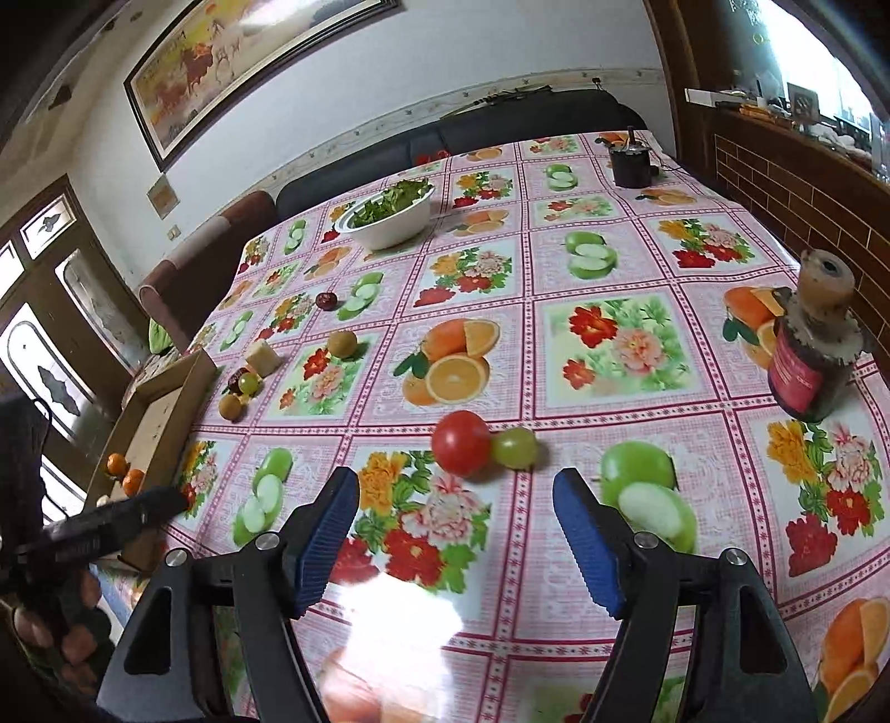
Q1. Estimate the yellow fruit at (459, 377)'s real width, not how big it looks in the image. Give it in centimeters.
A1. 4.5 centimeters.

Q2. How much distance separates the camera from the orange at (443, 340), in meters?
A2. 0.271 meters.

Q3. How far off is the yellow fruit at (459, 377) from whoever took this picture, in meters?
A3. 0.238 meters.

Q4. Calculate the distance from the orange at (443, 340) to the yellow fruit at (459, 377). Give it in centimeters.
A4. 4.6 centimeters.

